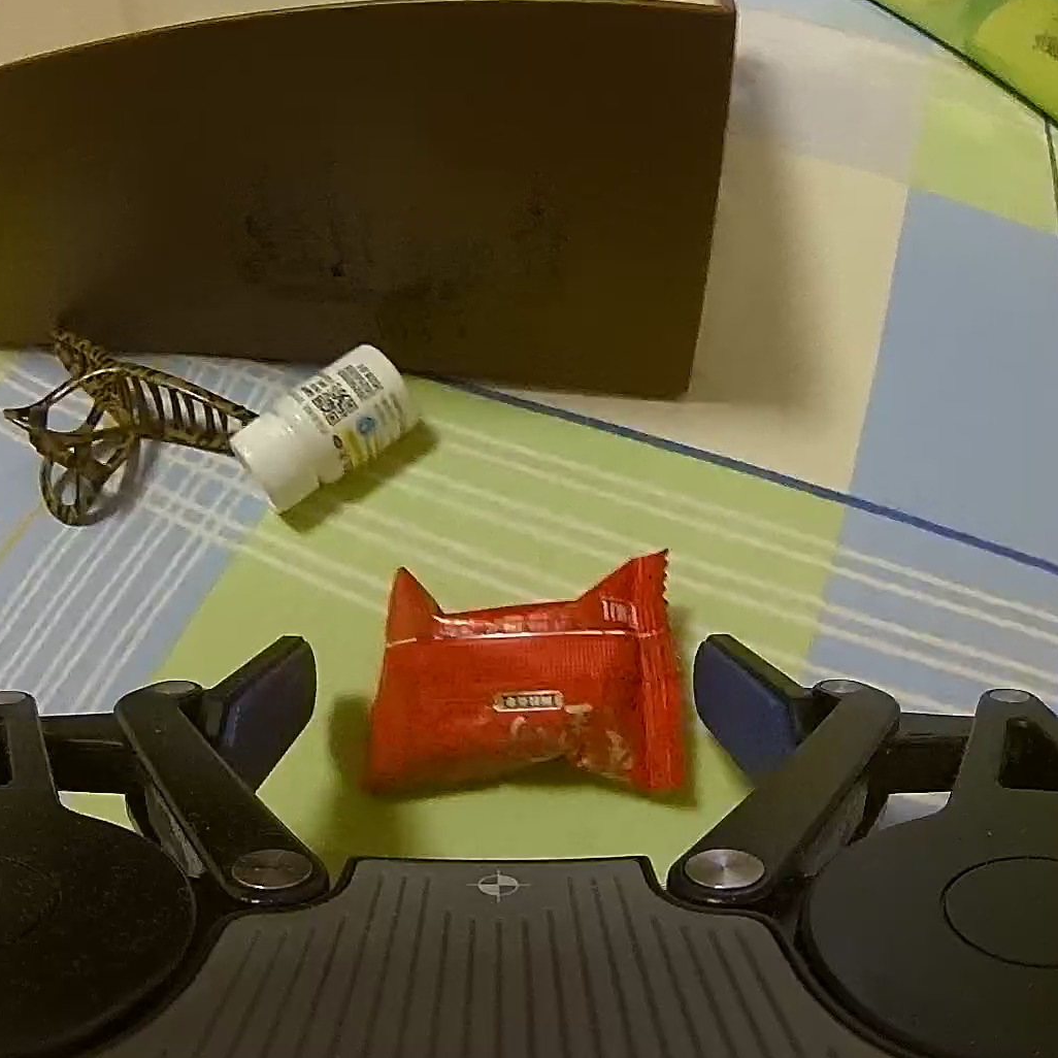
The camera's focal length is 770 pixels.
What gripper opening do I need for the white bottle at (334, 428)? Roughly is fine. approx. 3 cm
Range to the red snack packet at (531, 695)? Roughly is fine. approx. 14 cm
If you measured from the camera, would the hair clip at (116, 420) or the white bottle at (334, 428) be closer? the white bottle
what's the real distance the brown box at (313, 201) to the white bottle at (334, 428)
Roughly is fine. approx. 6 cm
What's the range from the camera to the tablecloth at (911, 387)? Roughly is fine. approx. 21 cm
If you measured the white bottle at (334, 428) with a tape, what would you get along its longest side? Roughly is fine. approx. 5 cm
